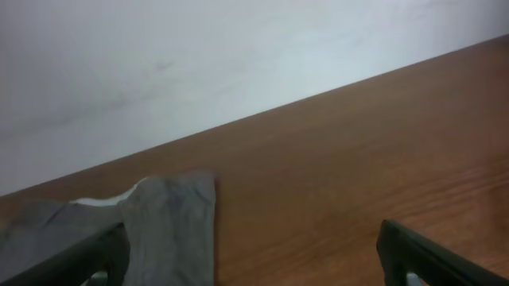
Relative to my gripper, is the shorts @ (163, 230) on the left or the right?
Left
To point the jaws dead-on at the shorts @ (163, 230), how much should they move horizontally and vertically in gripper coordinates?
Left by 0.103 meters; down by 0.143 meters
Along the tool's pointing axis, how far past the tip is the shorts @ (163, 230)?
0.145 meters
